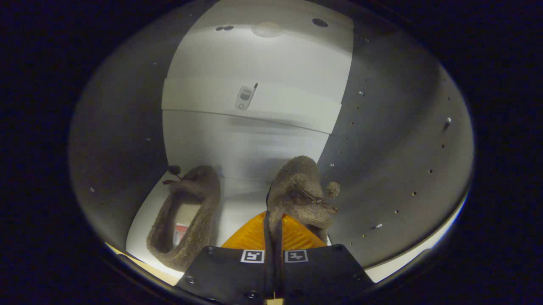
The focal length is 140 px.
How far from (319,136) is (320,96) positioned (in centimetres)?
9.0

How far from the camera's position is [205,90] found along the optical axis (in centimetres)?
19.1

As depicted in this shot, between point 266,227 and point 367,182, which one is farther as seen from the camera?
point 367,182

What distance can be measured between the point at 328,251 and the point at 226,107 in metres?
0.252

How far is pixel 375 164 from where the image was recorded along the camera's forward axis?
145 mm

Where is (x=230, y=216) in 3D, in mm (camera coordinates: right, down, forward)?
(-76, 115, 209)

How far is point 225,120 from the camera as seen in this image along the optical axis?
0.226 m

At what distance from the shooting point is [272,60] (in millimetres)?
180

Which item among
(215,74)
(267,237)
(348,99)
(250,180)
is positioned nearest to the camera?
(267,237)

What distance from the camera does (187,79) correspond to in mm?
171

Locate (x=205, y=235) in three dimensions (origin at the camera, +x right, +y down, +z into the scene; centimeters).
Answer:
(-8.2, 10.5, 12.4)

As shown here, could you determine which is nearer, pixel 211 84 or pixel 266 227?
pixel 266 227

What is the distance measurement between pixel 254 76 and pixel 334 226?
1.043 feet

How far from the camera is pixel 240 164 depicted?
27.8 cm

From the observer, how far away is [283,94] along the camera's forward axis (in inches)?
8.45

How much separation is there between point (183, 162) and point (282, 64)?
30.0 centimetres

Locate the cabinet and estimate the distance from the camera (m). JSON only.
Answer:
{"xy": [390, 140], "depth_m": 0.123}

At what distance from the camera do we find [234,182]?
290mm
